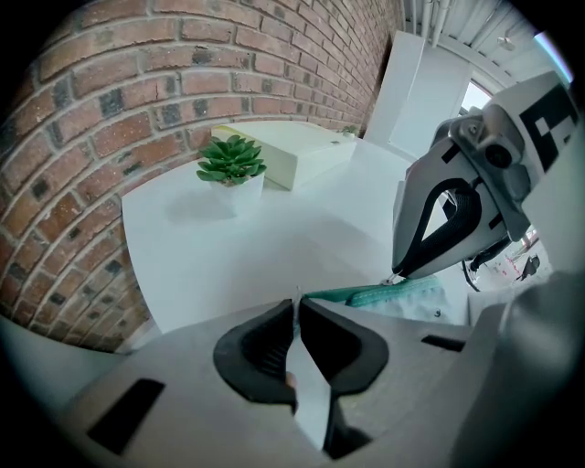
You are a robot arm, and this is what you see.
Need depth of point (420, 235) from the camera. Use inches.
3.5 inches
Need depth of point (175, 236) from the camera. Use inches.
5.2 inches
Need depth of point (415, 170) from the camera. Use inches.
3.1 inches
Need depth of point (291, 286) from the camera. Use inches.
4.7 inches
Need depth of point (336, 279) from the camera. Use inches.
5.1 inches
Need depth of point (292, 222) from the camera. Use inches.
6.7 inches
